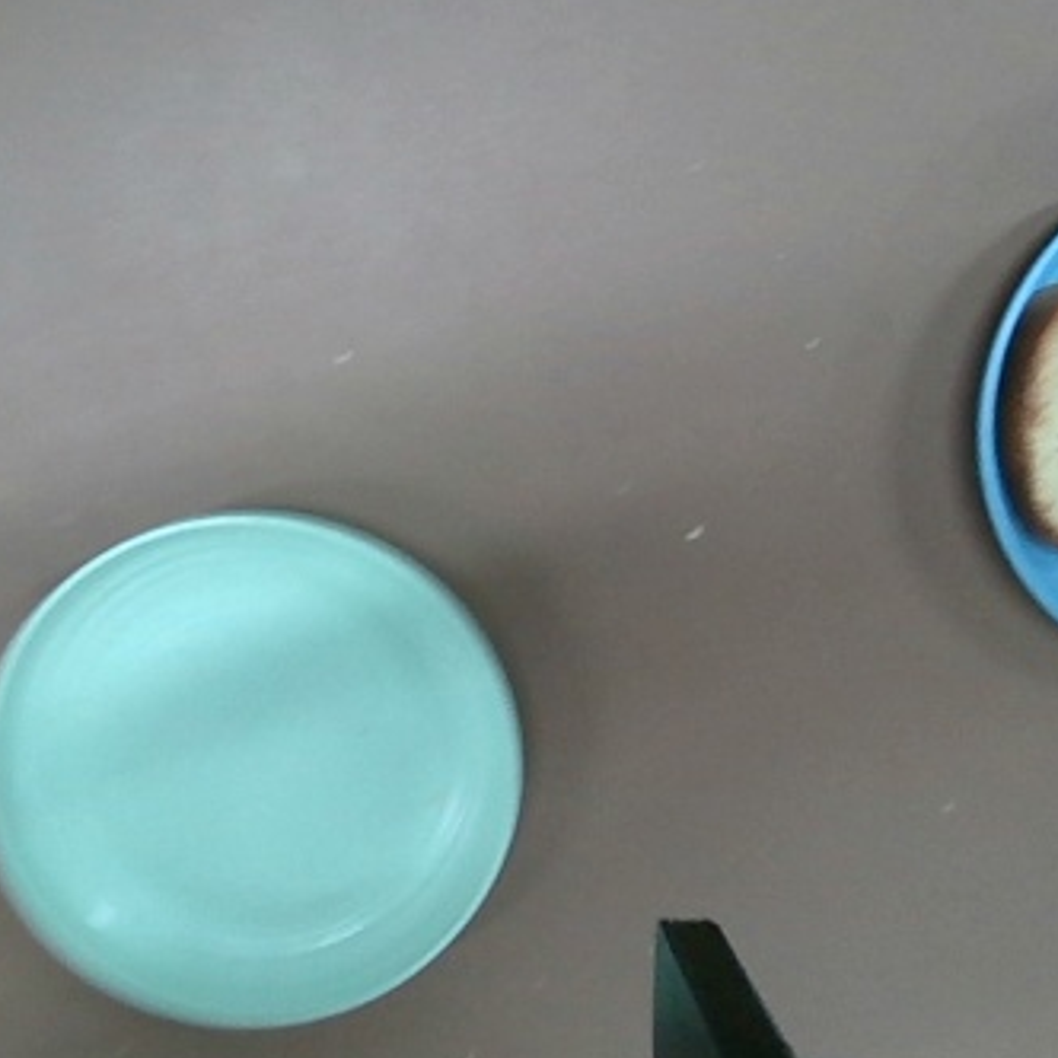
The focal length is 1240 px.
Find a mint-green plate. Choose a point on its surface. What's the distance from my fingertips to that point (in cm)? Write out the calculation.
Where the fingertips would meet: at (295, 945), depth ≈ 16.4 cm
Mint-green plate: at (246, 753), depth ≈ 47.4 cm
Forward = object depth − fingertip depth = 47.4 − 16.4 = 31.0 cm
Right of the fingertips ≈ -3.8 cm
Down from the fingertips ≈ 4.3 cm
Total distance = √(forward² + right² + down²) = √(31.0² + (-3.8)² + 4.3²) = 31.5 cm
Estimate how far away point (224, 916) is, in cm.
48.3
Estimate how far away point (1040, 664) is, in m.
0.48
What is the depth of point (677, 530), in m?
0.47
